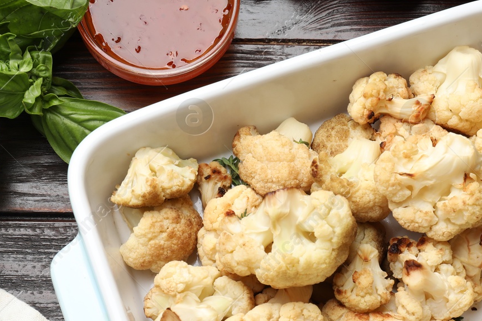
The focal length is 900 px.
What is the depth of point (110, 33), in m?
0.44
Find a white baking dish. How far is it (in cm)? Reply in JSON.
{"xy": [316, 100], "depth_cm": 42.2}
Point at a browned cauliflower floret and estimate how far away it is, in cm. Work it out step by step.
Position in the image: (284, 239)
Edge pixels: (201, 248), (355, 230)
Span in the image = sqrt((355 - 201)^2 + (248 - 230)^2) = 155 px
Real span ≈ 6.5 cm
Distance = focal length * real span / span in the image = 900 * 6.5 / 155 = 37.7 cm
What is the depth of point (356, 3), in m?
0.46
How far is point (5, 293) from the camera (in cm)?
45.1
